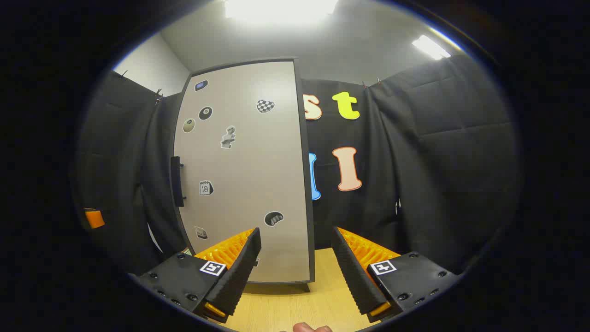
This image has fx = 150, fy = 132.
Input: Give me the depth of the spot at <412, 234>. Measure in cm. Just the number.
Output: 53.8
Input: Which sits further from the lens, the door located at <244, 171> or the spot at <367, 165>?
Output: spot at <367, 165>
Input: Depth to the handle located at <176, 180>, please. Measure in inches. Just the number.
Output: 11.0
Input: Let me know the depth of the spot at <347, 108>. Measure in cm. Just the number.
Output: 106.0
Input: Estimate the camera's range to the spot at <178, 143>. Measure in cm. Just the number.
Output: 31.2
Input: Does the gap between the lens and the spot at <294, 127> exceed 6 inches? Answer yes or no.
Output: yes
